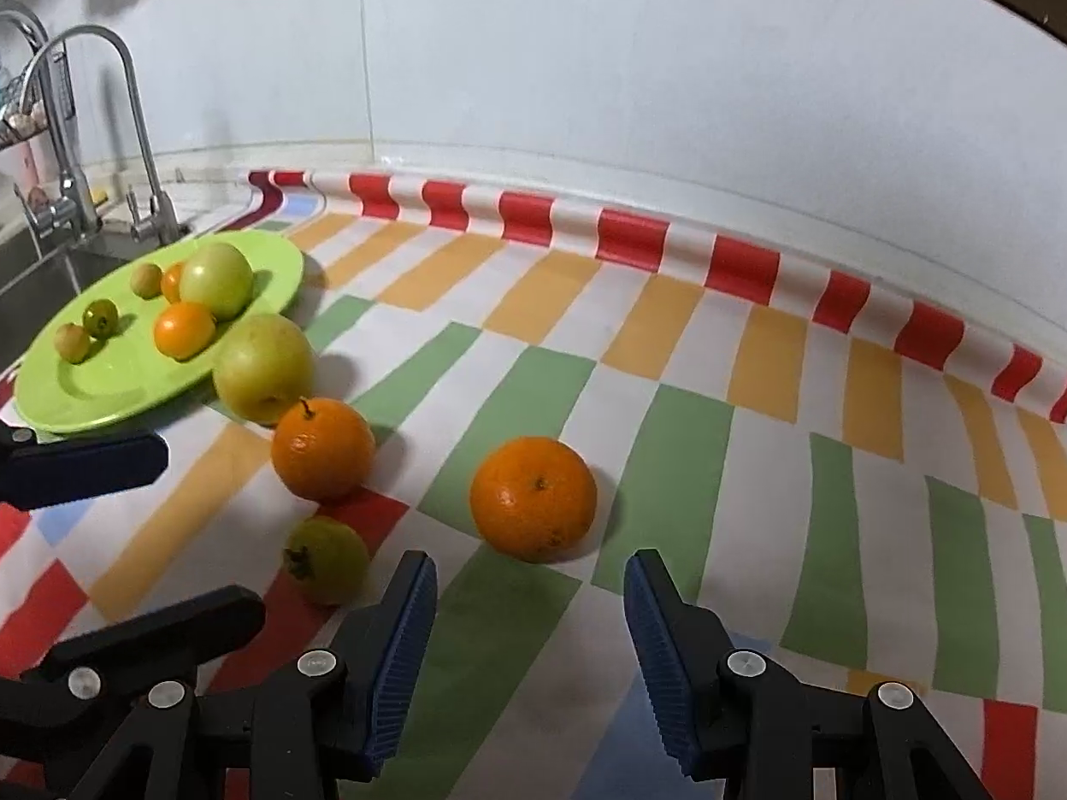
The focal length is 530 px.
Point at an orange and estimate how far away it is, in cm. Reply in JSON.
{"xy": [533, 495], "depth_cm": 16.2}
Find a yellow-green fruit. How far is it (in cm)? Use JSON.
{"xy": [325, 556], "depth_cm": 15.1}
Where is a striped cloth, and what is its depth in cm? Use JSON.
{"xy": [871, 518], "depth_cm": 19.1}
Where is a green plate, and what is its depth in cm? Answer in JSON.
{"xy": [126, 379], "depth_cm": 24.3}
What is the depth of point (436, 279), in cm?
32.0
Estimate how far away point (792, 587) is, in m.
0.170
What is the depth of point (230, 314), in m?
0.275
